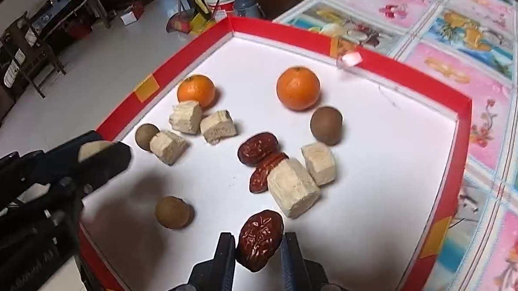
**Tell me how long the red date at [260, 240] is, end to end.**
2.9 centimetres

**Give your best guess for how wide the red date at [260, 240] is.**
1.8 centimetres

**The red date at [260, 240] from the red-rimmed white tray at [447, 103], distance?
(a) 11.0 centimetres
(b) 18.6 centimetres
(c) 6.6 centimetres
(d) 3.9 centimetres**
b

